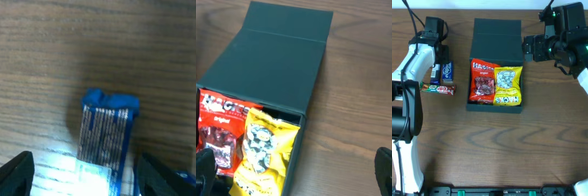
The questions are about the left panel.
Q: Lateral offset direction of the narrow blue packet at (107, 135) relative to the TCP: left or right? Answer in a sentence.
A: Measured against the claw, the narrow blue packet at (107, 135) lies right.
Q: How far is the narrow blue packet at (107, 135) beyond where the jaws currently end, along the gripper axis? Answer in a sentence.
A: Projected onto the approach axis, the distance from the fingertips to the narrow blue packet at (107, 135) comes to 0.019 m.
